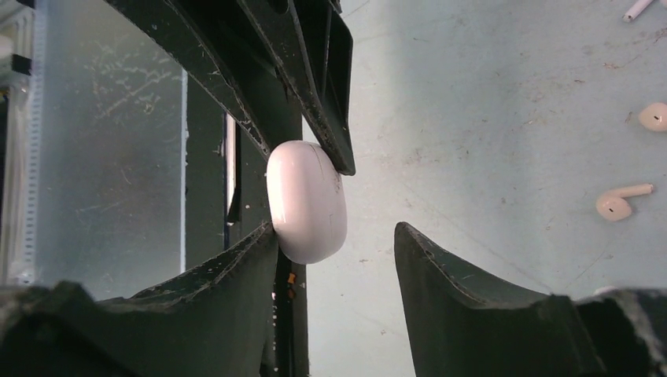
I'm wondering whether the white charging case at [304, 184] is less wide than 60 millimeters. Yep.
how long the white charging case at [304, 184] in real life
Answer in a sentence. The estimated length of the white charging case at [304, 184] is 51 millimeters.
Work out whether the tan stemmed plastic earbud at [614, 210] or the white charging case at [304, 184] is the more distant one. Answer in a sentence. From the camera's viewpoint, the farther of the tan stemmed plastic earbud at [614, 210] and the white charging case at [304, 184] is the tan stemmed plastic earbud.
